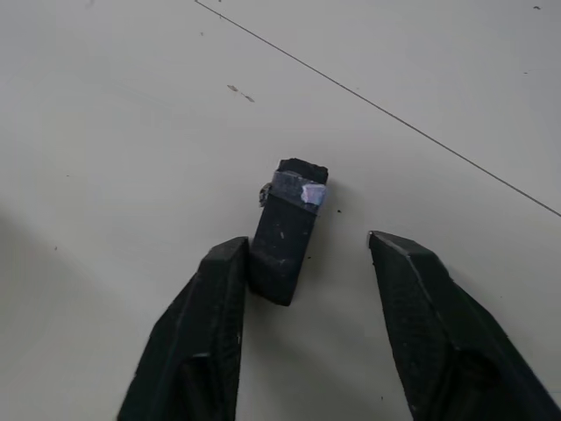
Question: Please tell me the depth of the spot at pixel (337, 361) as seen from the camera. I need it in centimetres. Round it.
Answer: 9 centimetres

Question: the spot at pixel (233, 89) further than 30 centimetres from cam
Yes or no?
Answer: no

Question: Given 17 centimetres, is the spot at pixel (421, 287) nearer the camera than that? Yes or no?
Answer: yes

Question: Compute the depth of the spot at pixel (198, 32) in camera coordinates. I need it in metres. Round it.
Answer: 0.14 metres

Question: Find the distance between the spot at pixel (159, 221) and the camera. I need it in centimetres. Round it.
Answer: 11 centimetres

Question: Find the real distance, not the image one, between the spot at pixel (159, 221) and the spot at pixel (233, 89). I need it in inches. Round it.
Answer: 2 inches

